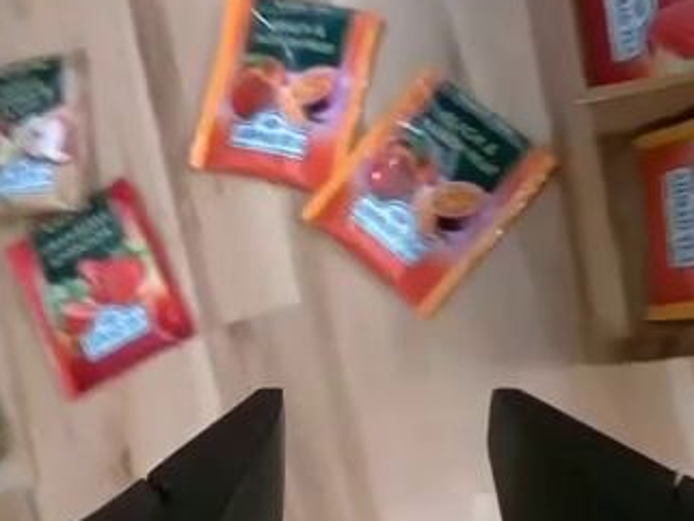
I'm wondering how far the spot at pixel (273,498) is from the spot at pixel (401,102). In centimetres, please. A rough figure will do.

21 cm.

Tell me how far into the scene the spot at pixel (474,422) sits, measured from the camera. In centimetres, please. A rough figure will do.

26 cm.

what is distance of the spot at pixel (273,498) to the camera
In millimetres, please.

92 mm.

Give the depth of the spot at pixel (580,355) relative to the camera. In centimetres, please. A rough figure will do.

25 cm.

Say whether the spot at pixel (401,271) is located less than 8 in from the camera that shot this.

No.

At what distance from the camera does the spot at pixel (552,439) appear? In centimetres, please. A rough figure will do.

8 cm.

